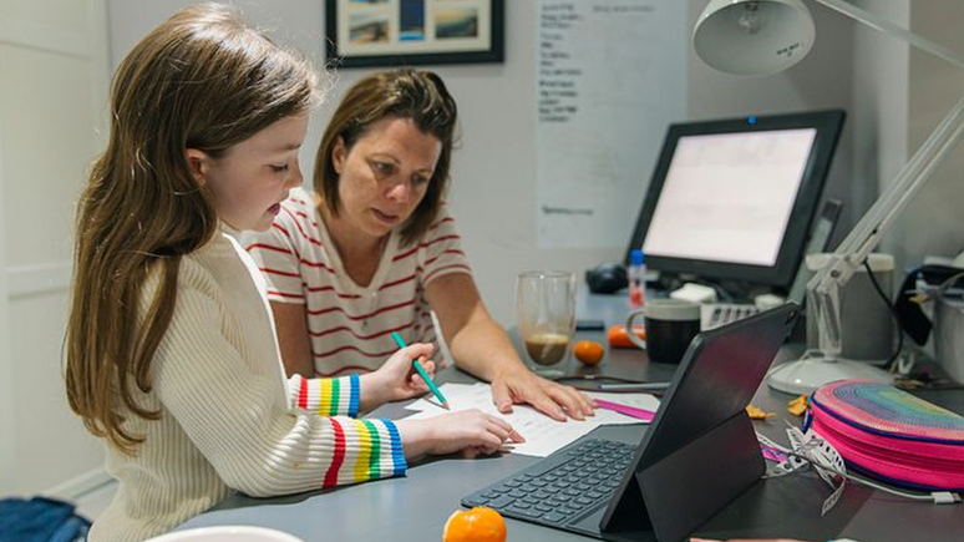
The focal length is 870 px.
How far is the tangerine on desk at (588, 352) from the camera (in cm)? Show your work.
Opposite edges: (573, 352), (604, 352)
True span ≈ 5.2 cm
Span in pixels = 604 - 573 = 31 px
Depth = focal length · true span / span in pixels = 870 · 5.2 / 31 = 145.9 cm
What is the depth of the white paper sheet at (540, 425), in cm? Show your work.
Opposite edges: (405, 406), (645, 422)
True span ≈ 30.8 cm
Span in pixels = √((645 - 405)² + (422 - 406)²) = 241 px
Depth = focal length · true span / span in pixels = 870 · 30.8 / 241 = 111.2 cm
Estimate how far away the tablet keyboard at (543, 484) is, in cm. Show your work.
Opposite edges: (462, 504), (636, 447)
True span ≈ 17.4 cm
Span in pixels = √((636 - 462)² + (504 - 447)²) = 183 px
Depth = focal length · true span / span in pixels = 870 · 17.4 / 183 = 82.7 cm
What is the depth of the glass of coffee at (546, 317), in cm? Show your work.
Opposite edges: (545, 271), (548, 376)
True span ≈ 17.0 cm
Span in pixels = √((548 - 545)² + (376 - 271)²) = 105 px
Depth = focal length · true span / span in pixels = 870 · 17.0 / 105 = 140.9 cm
